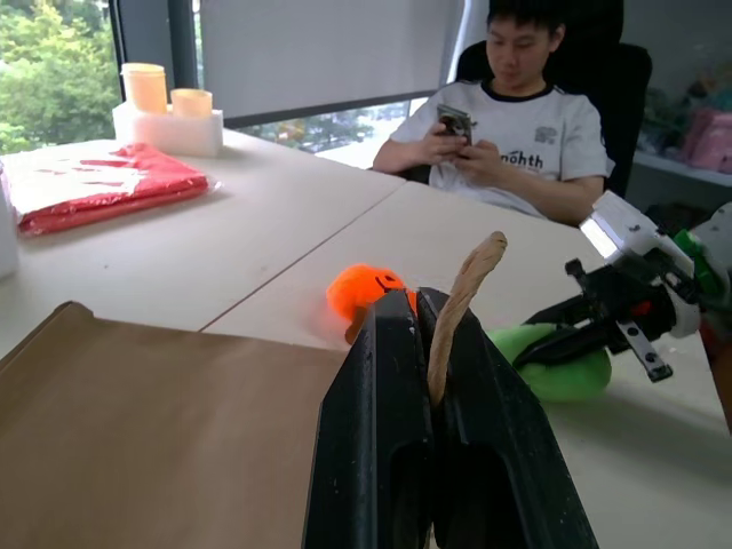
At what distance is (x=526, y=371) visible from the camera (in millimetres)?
321

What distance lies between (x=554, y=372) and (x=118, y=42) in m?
1.15

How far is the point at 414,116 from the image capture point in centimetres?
112.4

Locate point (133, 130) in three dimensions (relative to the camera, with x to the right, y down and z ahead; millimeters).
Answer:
(-351, -218, 679)

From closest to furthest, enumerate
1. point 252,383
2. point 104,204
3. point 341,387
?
point 341,387 < point 252,383 < point 104,204

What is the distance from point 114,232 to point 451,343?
49.9 cm

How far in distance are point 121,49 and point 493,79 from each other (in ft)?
2.80

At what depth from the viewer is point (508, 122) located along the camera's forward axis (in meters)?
1.00

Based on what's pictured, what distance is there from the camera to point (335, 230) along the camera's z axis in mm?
547

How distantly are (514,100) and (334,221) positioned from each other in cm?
65.5

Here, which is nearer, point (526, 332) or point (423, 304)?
point (423, 304)

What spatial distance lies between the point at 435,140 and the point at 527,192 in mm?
227

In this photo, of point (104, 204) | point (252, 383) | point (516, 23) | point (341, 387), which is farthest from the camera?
point (516, 23)

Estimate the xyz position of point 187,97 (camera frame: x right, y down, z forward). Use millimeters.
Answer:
(-268, -267, 678)

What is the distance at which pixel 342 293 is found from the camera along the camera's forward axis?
0.37 m

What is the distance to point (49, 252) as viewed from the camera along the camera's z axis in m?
0.43

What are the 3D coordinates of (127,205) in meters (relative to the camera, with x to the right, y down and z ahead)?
(-0.268, -0.079, 0.508)

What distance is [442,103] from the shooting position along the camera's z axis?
1072 millimetres

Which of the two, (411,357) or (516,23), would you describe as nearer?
(411,357)

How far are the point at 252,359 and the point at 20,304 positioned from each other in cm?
20.4

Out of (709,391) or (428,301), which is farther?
(709,391)

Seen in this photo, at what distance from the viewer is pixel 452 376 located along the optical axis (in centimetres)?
6.4

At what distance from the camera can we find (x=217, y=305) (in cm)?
38.8
